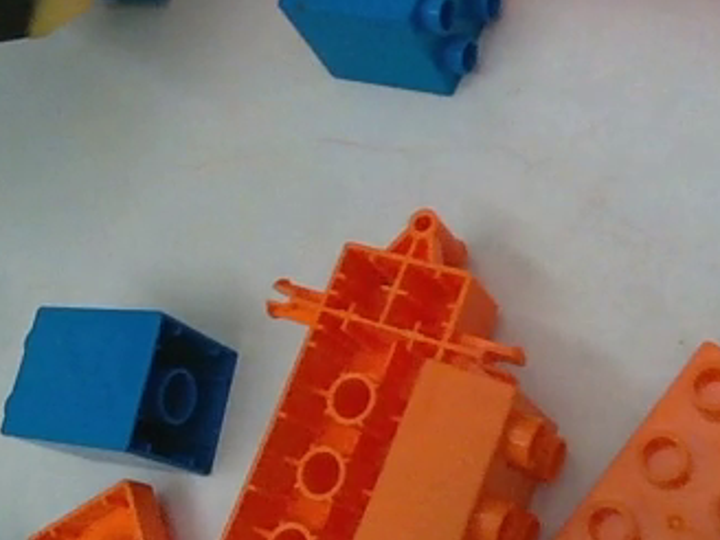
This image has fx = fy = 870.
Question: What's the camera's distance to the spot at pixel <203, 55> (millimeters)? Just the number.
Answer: 266

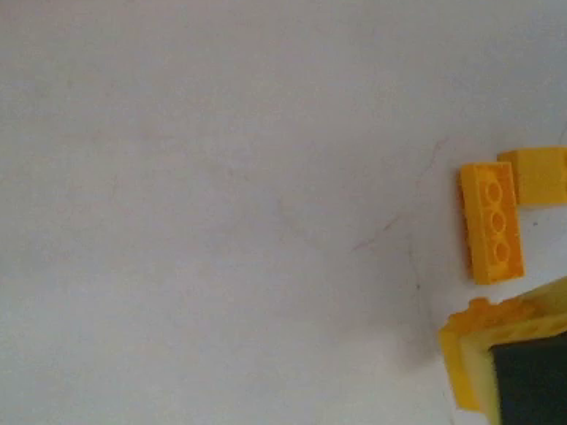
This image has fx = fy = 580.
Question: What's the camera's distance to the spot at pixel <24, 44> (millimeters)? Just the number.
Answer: 194

